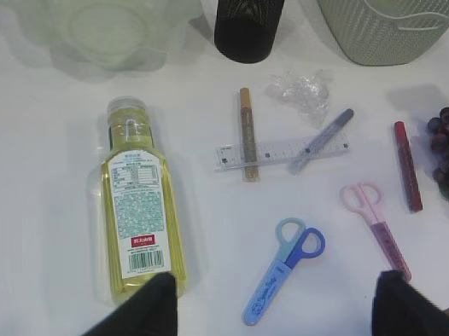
<question>Where the blue scissors is the reference, is the bottle right or left of it in the photo?</question>
<answer>left</answer>
<question>Left or right: which way does the pen holder @ x=246, y=25 travel to reach the bottle in this shot?</question>
<answer>left</answer>
<question>With a forward move of 50 cm, do the fingertips end up beyond where they'd be level with the blue scissors?</question>
<answer>Yes</answer>
<question>compared to the bottle, is the pen holder @ x=246, y=25 farther from or closer to the camera?</question>
<answer>farther</answer>
<question>In this photo, which way must the bottle travel vertically to reach the pen holder @ x=246, y=25: up or down?</question>
<answer>up</answer>
<question>If the robot picked up the pen holder @ x=246, y=25 and carried it over to the blue scissors, would it move up or down in the image?</question>
<answer>down</answer>
